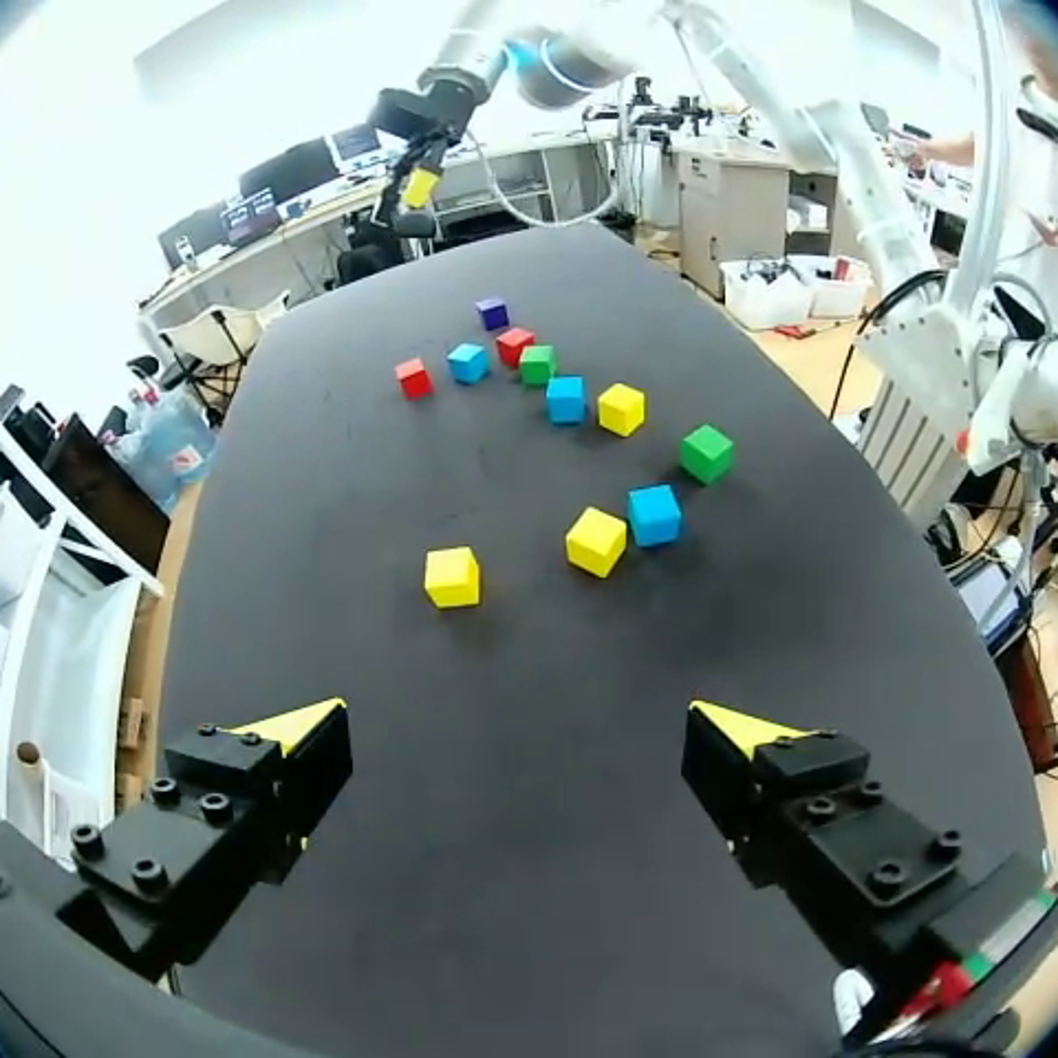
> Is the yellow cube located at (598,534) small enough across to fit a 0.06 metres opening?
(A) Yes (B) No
(A)
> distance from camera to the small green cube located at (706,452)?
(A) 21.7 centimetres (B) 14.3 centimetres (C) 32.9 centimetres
(C)
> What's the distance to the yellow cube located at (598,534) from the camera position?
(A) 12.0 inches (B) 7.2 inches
(A)
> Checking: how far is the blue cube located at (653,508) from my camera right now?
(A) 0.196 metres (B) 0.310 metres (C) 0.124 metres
(B)
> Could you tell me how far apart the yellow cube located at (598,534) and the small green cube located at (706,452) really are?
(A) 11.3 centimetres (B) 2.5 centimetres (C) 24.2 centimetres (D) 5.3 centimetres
(A)
